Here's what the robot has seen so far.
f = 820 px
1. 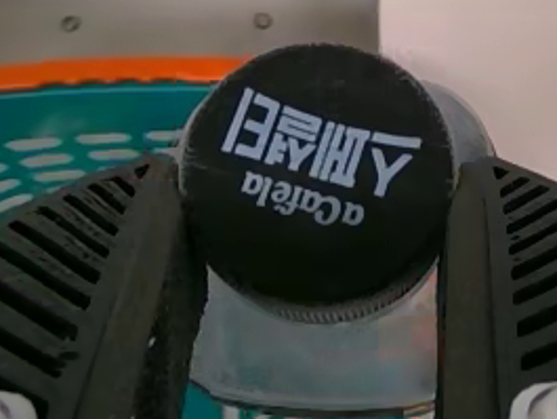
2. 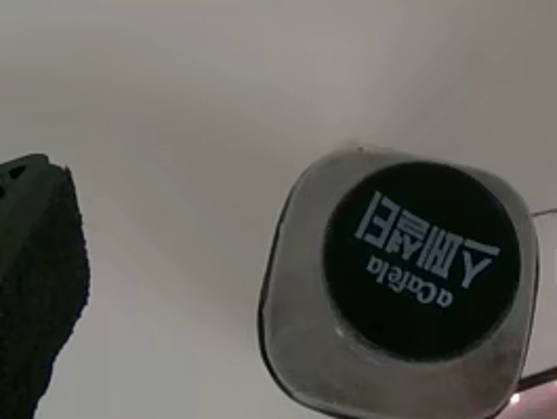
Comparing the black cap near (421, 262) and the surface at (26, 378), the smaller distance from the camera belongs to the surface at (26, 378).
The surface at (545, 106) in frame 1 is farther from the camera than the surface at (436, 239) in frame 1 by 28.5 centimeters.
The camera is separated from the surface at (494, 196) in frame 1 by 11.0 centimeters.
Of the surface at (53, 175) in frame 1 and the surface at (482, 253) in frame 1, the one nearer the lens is the surface at (482, 253) in frame 1.
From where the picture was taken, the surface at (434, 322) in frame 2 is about 14.9 centimeters away.
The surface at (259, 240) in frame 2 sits 32.7 centimeters from the camera.
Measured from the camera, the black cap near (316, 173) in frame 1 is 11.5 centimeters away.
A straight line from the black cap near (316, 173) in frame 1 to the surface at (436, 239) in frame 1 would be 1.9 centimeters long.
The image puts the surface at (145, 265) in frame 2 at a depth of 32.8 centimeters.
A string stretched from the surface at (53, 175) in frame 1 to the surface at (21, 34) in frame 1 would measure 19.9 centimeters.
